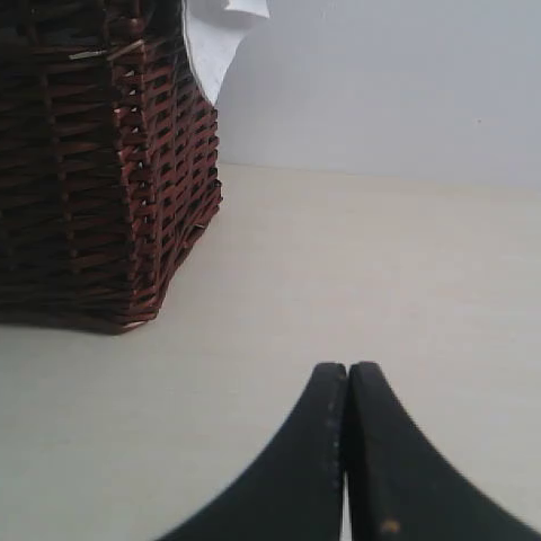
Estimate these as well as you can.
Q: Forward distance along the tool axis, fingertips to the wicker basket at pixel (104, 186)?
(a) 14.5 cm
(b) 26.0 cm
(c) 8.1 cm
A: b
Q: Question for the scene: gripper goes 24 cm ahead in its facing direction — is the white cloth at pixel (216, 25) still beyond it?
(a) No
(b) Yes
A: b
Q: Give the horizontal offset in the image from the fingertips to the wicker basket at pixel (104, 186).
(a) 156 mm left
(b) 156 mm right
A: a
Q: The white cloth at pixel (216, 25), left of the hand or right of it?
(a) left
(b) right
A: a
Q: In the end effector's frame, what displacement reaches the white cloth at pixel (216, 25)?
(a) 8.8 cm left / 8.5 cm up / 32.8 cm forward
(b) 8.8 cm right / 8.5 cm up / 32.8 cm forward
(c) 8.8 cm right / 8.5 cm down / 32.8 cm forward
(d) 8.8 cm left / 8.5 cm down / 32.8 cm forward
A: a
